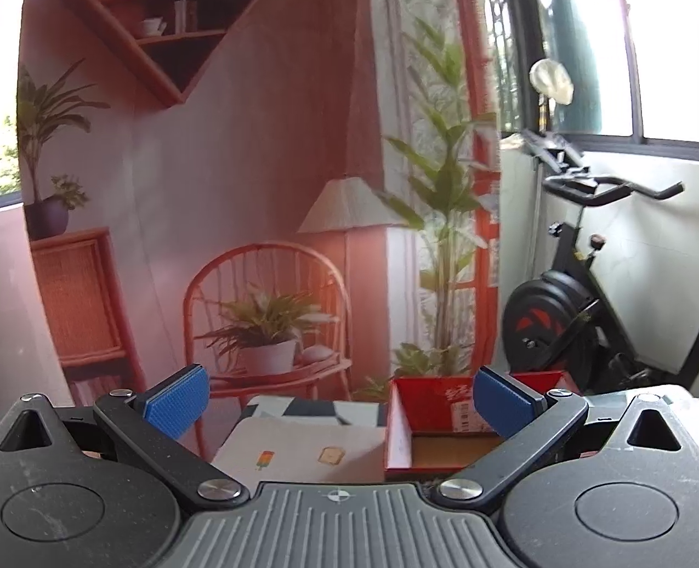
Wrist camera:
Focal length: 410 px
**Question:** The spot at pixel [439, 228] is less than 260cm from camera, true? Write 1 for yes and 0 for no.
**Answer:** 1

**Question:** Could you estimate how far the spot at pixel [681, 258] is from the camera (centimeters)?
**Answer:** Roughly 102.2cm

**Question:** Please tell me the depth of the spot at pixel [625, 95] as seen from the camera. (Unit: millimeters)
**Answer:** Roughly 1223mm

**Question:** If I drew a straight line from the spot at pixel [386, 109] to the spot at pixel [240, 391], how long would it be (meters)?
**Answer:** Roughly 0.790m

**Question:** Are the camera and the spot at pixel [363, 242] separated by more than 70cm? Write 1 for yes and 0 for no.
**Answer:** 1

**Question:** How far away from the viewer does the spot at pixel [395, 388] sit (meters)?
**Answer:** Roughly 0.670m

